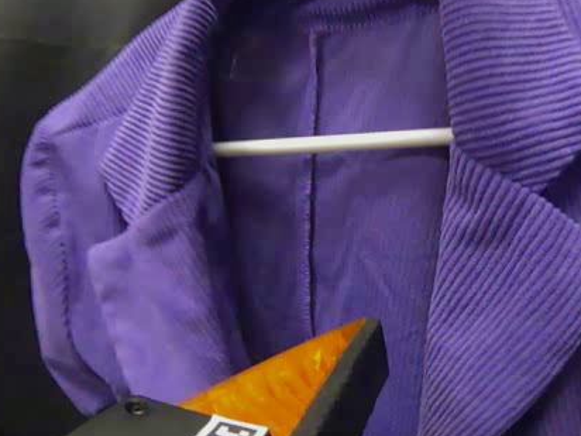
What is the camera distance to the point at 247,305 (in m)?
0.286

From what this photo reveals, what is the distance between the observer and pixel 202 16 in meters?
0.211

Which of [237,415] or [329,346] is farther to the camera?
[329,346]

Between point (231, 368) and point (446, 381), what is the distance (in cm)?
11.6

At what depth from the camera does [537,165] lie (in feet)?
0.453

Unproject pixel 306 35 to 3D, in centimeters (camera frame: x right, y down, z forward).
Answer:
(0.4, -11.4, 23.9)

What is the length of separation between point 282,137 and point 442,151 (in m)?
0.098

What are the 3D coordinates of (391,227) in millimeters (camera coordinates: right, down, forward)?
(49, 6, 216)

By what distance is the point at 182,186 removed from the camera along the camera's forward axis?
0.746 feet

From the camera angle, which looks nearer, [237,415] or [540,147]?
[237,415]

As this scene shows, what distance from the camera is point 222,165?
269 millimetres

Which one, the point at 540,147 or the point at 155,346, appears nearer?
the point at 540,147

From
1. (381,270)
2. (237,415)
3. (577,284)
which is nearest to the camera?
(237,415)

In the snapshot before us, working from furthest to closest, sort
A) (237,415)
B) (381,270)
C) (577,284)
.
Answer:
(381,270) → (577,284) → (237,415)

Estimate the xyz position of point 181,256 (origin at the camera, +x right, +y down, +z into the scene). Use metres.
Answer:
(-0.057, 0.023, 0.227)

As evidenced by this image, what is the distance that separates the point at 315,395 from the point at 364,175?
0.460 ft

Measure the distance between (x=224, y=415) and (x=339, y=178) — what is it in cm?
16.2

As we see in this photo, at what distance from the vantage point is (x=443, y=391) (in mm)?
171

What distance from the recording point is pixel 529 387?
0.141 metres

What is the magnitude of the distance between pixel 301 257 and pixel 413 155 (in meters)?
0.103

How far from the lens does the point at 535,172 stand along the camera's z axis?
0.456 feet

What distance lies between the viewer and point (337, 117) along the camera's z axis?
235mm

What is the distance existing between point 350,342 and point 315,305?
12.4 cm
